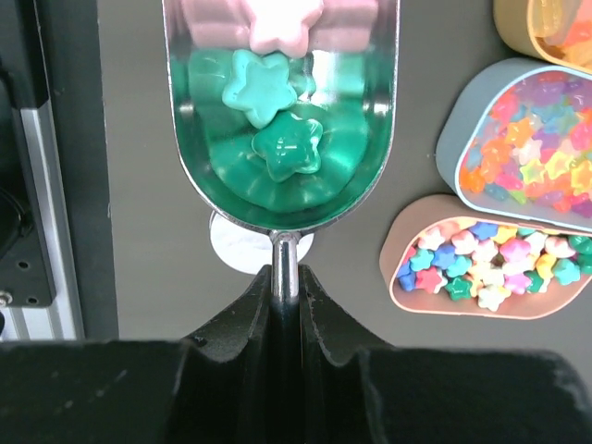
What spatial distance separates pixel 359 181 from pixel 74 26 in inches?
8.28

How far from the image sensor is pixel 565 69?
21.3 centimetres

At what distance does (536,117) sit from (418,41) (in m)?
0.106

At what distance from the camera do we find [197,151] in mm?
106

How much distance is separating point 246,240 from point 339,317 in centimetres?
21.1

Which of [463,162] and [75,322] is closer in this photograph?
[463,162]

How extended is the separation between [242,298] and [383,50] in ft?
0.270

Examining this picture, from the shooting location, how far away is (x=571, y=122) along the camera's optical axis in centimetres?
26.2

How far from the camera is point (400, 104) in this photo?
0.844 feet

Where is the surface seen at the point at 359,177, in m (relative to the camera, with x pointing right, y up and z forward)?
(0.019, 0.015, 0.110)

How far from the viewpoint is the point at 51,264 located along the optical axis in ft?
0.987

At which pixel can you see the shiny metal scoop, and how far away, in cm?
[277, 204], 11.1 cm

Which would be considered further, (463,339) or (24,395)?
(463,339)

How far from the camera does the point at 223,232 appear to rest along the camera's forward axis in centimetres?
28.9

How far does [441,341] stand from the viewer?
42.0 centimetres

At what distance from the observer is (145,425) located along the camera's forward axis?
29 millimetres

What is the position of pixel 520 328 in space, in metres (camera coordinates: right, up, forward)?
(0.265, -0.123, 0.424)

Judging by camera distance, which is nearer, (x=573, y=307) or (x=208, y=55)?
(x=208, y=55)
